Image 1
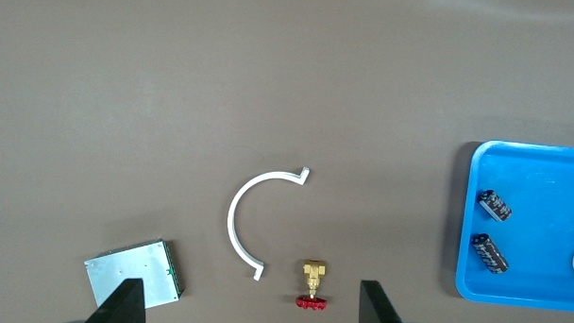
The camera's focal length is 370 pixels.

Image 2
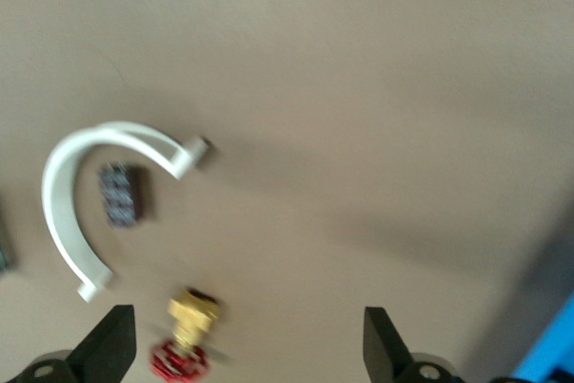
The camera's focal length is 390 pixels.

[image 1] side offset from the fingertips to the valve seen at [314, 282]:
right by 0.072 m
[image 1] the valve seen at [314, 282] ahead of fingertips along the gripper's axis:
0.409 m
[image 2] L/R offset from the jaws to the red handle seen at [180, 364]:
left by 0.072 m
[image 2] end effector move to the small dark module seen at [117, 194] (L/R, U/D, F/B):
left by 0.112 m, up by 0.040 m and forward by 0.142 m
